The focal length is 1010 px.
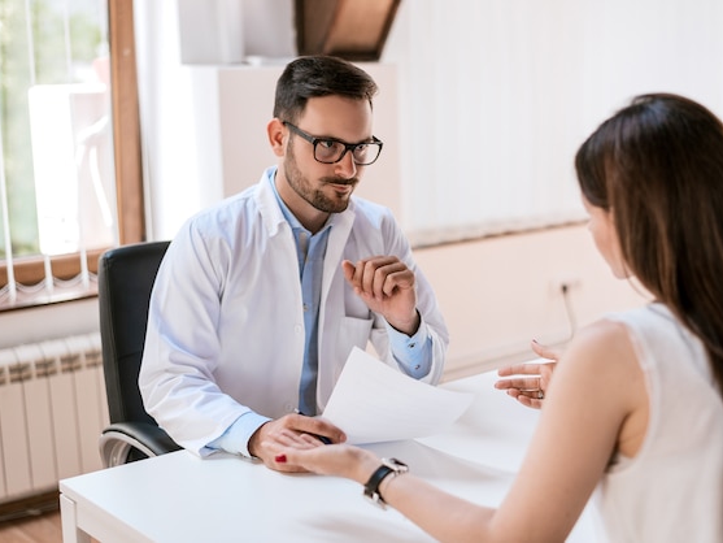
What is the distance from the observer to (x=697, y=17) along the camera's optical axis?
473cm

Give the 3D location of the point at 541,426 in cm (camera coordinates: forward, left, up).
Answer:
(115, -21, -18)

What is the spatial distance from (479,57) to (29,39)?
5.81ft

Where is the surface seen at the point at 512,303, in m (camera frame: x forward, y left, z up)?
(4.36, -0.65, -0.14)

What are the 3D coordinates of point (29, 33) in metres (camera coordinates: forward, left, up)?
(3.10, 1.02, 0.73)

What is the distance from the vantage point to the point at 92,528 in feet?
5.10

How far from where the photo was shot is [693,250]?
112 cm

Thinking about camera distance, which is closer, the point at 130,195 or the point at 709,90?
the point at 130,195

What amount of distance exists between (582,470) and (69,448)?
242 centimetres

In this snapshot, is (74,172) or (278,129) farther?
(74,172)

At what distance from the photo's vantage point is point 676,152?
1125 millimetres

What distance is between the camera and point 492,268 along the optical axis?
425cm

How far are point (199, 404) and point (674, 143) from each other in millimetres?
1005

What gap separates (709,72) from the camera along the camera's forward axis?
483 centimetres

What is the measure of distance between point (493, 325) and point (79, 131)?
75.7 inches

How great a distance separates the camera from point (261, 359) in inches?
81.8

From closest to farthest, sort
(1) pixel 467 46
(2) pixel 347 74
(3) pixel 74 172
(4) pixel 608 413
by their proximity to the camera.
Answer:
(4) pixel 608 413 < (2) pixel 347 74 < (3) pixel 74 172 < (1) pixel 467 46

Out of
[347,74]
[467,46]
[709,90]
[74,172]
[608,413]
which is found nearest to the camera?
[608,413]

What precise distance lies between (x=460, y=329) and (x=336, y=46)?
1282mm

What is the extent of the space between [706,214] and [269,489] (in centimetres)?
78

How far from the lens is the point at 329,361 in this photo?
2.15 m

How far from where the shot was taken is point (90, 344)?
3.20 meters

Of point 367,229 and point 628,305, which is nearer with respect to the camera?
point 367,229
